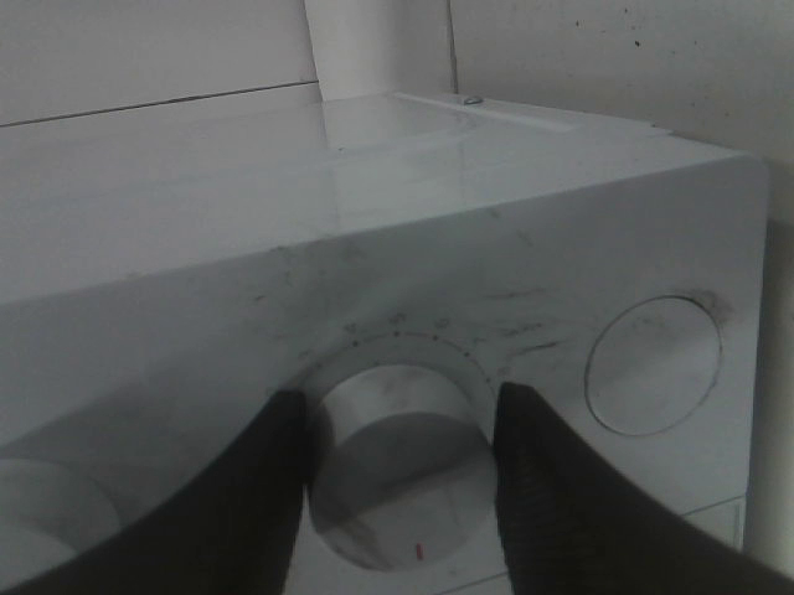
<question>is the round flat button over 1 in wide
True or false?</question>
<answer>True</answer>
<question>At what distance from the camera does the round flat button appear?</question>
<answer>5.7 in</answer>
